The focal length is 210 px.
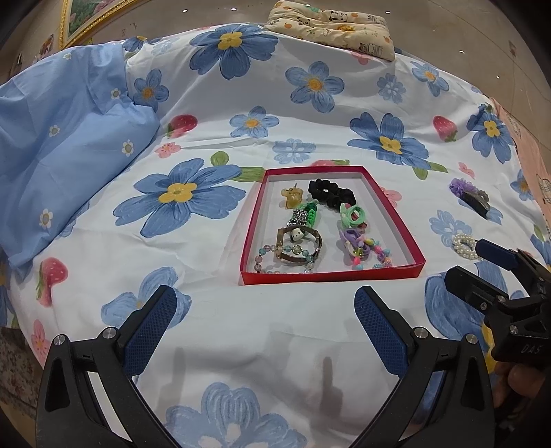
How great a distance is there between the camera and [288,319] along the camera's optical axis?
0.156 meters

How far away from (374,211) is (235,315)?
0.284m

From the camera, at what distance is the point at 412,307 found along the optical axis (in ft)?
0.514

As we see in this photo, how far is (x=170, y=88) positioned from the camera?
554mm

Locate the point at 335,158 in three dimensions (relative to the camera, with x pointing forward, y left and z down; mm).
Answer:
(481, -171, -167)

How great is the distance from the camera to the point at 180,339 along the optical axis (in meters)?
0.141

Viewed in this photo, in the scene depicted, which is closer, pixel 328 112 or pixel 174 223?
pixel 174 223

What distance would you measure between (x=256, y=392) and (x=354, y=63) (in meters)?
0.785

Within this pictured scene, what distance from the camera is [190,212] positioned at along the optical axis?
1.187 ft

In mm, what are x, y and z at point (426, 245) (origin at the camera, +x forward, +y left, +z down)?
(252, -241, 28)

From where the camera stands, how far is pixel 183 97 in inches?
22.45

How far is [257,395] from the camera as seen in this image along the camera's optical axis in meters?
0.121

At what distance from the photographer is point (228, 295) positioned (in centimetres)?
17.9

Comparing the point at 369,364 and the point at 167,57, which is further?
the point at 167,57

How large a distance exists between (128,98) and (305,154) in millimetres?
694

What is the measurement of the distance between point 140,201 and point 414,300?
19.12 inches

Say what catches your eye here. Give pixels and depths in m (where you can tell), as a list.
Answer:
- shallow red tray (328, 275): 0.205 m
- bedspread (240, 361): 0.131 m
- purple hair clip (470, 196)
- light blue pillow (65, 145)
- pearl bracelet (463, 244)
- small patterned cushion (330, 25)

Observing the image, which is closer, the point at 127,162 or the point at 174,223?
the point at 174,223
